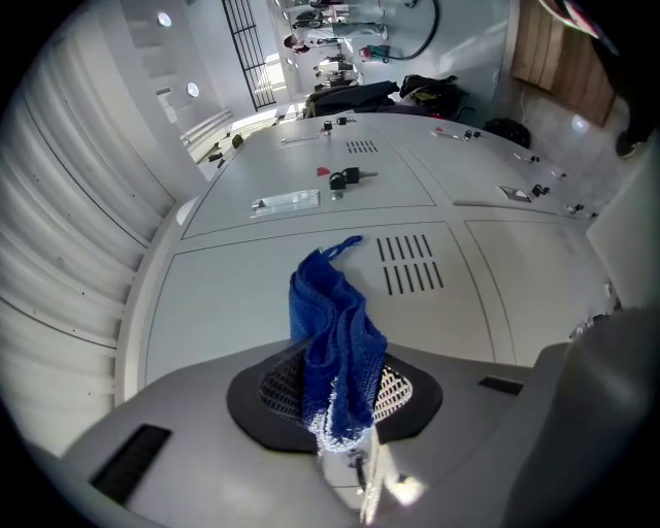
- Relative to point (270,320), how far back does point (196,237) sit?
(A) 140 millimetres
(B) 73 millimetres
- (B) 73 millimetres
- I'd like the distance from the camera to point (402,352).
(A) 142 millimetres
(B) 23 millimetres
(C) 43 millimetres
(D) 78 millimetres
- (D) 78 millimetres
- Which is nearer to us in this shot, point (366,135) or point (461,336)?
(A) point (461,336)
(B) point (366,135)
- (A) point (461,336)
- Tell me whether point (410,162) is closer to the camera than point (359,138).
(A) No
(B) Yes
- (B) Yes
- From point (196,237), how far is point (270,320)?
(A) 204 millimetres
(B) 139 millimetres
- (A) 204 millimetres
